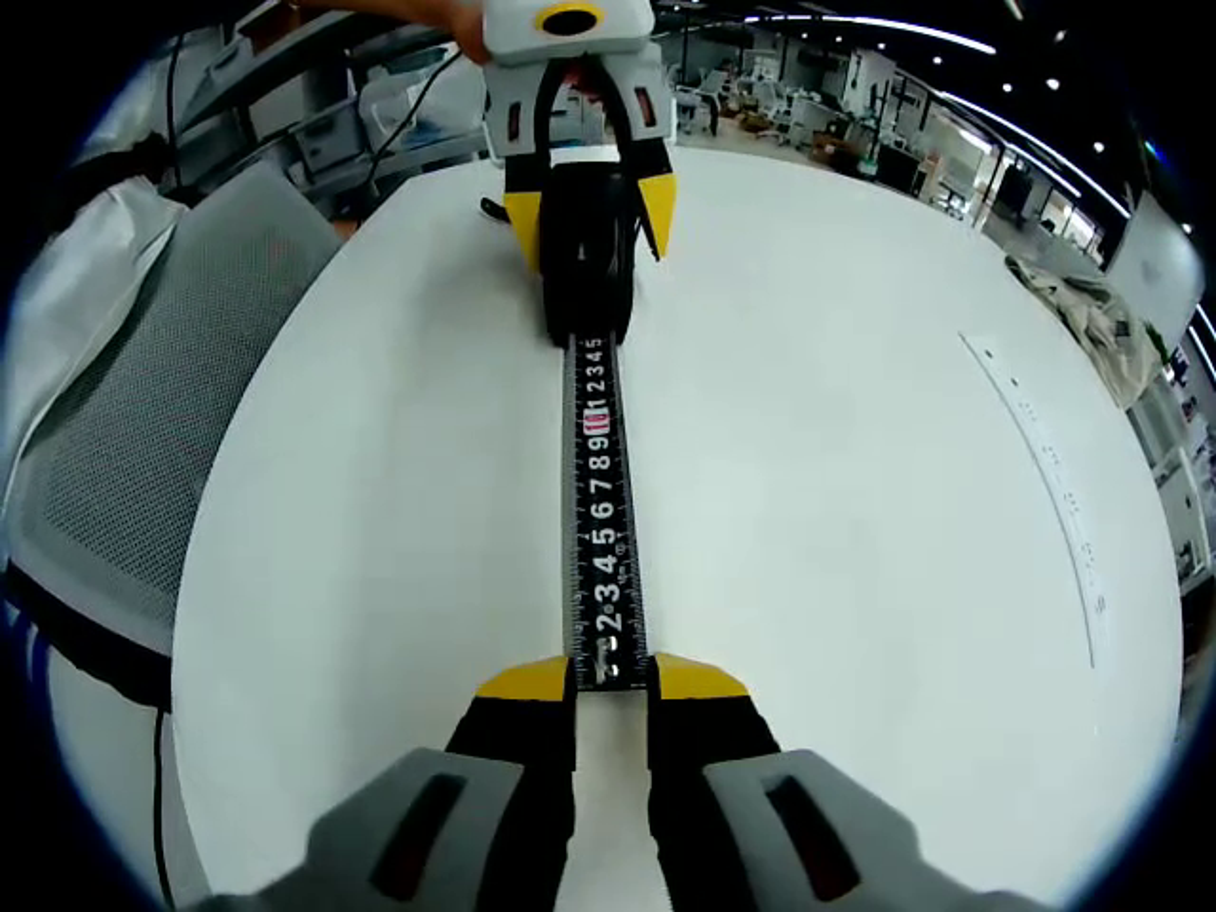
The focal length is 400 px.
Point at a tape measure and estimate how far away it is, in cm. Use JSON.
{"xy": [605, 631], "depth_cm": 11.8}
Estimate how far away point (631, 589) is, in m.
0.125
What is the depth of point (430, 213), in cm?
32.7
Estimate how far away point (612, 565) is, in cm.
12.9
